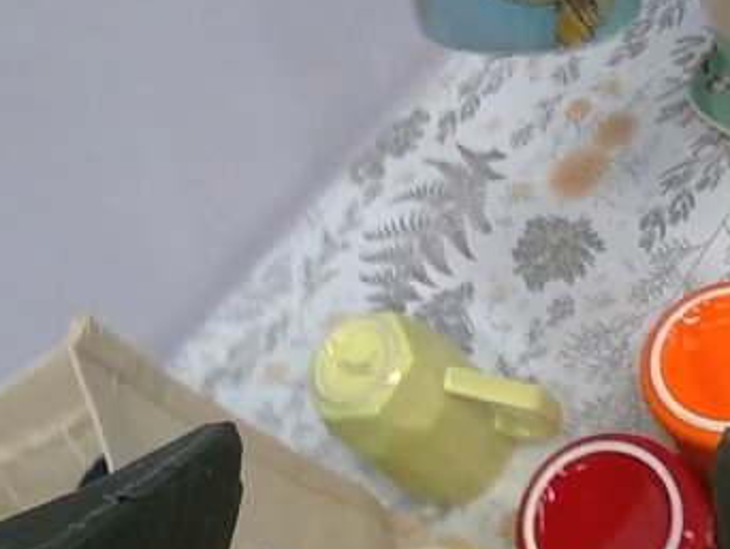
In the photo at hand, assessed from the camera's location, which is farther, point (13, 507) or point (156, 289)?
point (156, 289)

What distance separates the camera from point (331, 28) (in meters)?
0.63

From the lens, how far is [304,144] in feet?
2.16

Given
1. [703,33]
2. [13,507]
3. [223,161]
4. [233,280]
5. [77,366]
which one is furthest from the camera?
[233,280]

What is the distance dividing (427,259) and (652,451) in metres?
0.27

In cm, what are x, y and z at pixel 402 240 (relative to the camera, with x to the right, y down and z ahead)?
(2.8, -2.4, 60.3)

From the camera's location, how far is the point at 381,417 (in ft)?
1.30

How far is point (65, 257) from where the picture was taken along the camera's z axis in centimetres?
59.9

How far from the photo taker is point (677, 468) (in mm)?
327

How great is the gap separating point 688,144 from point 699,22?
10.7 cm

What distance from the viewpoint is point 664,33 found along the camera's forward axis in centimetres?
57.3

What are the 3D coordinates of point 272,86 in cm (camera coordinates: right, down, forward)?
(-6.4, -13.4, 62.3)

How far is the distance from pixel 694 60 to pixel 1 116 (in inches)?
17.29

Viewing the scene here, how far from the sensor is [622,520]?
0.33 metres

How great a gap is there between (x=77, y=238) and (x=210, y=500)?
49.4cm

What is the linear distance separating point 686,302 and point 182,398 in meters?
0.22

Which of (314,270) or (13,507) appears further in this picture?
(314,270)

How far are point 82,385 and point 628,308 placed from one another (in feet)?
1.04

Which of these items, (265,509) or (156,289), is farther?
(156,289)

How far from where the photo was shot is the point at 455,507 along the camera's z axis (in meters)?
0.47

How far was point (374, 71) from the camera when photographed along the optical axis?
0.66 m

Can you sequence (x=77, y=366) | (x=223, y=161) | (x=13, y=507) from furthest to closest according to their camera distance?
(x=223, y=161) → (x=13, y=507) → (x=77, y=366)

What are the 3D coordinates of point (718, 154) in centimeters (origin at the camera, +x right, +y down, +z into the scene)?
(21.8, -7.5, 49.8)
